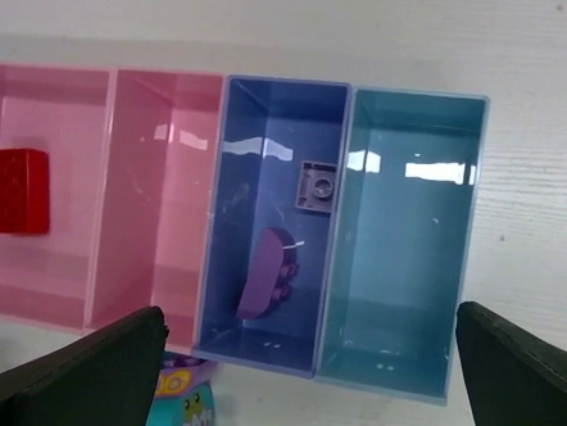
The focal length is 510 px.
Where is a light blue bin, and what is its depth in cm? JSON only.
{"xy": [414, 143], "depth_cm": 34.2}
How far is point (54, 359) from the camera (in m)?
0.10
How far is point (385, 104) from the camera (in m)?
0.30
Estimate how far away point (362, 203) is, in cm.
34.9
